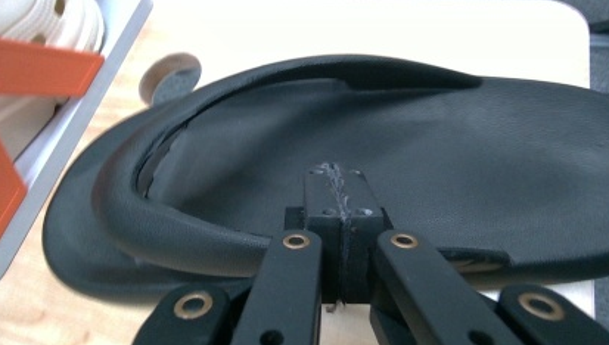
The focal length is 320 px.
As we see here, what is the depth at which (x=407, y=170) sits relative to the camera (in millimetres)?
160

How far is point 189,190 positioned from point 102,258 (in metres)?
0.055

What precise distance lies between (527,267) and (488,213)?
2.9 cm

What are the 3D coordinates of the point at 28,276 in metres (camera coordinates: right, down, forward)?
(-0.161, 0.061, 0.186)

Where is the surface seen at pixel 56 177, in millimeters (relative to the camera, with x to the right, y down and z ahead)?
(-166, 3, 214)

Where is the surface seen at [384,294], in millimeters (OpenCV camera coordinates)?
(18, 28, 73)

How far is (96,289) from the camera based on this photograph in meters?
0.160

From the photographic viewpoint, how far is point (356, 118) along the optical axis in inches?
6.91

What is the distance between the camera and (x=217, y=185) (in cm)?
17.3

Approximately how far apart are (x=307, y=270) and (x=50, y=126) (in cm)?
24.4

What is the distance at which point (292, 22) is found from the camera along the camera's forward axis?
0.742 feet

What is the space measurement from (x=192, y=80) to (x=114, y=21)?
9.1 centimetres

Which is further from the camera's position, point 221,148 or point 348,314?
point 221,148

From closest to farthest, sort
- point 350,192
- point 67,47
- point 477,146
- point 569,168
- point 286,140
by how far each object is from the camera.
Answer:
point 350,192 < point 569,168 < point 477,146 < point 286,140 < point 67,47

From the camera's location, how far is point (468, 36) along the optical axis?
0.189 metres

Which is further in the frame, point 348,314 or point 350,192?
point 348,314

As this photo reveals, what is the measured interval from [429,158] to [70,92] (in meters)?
0.234

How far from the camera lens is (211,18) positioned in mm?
249

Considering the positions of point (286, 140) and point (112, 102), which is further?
point (112, 102)

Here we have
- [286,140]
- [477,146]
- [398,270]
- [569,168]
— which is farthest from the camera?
[286,140]

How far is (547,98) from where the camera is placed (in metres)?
0.154

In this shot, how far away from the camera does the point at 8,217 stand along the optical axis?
0.189m

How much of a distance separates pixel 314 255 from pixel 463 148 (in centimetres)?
12.2
